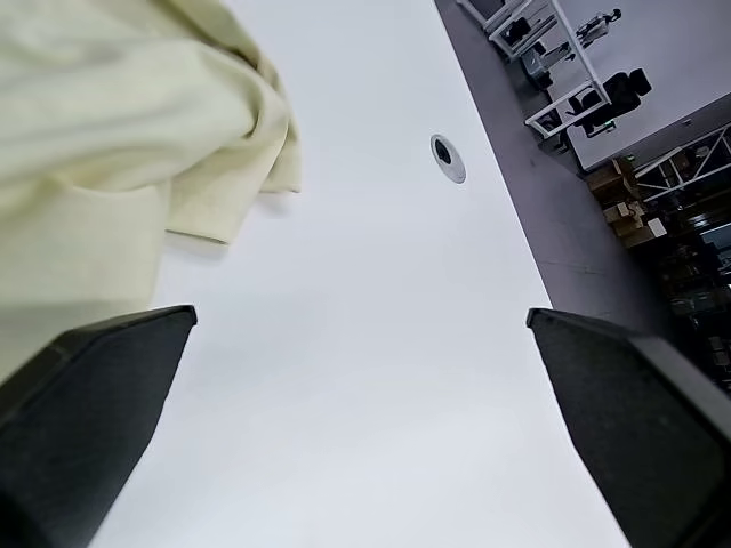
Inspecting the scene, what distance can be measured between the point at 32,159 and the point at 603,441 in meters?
0.18

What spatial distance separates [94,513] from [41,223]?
9.7cm

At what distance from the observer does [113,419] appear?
6.7cm

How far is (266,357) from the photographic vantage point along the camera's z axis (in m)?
0.16

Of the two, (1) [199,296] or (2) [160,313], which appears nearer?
(2) [160,313]

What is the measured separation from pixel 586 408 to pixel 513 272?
1.076ft

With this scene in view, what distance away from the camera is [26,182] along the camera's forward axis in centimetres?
11.2

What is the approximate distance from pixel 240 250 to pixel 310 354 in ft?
0.20

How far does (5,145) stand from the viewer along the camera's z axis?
0.11m

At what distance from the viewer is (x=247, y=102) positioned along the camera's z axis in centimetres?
17.0

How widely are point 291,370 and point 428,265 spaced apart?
5.97 inches

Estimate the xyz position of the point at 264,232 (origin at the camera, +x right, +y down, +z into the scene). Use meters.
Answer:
(-0.053, -0.033, 0.182)

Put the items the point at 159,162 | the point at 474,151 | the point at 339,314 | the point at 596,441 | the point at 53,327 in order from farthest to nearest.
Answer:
the point at 474,151
the point at 339,314
the point at 159,162
the point at 53,327
the point at 596,441

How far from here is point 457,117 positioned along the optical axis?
0.43 metres

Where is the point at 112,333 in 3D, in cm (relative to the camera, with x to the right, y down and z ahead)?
(-4.7, 0.7, 6.5)

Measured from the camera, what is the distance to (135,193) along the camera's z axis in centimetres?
13.3

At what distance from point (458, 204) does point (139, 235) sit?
288 millimetres

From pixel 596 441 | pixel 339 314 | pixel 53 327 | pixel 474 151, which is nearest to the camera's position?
pixel 596 441

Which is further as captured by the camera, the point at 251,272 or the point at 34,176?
the point at 251,272

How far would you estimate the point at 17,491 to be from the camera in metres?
0.04

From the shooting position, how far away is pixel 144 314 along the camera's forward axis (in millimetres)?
81

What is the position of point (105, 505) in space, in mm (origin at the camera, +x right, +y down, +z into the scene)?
(-48, 39, 64)
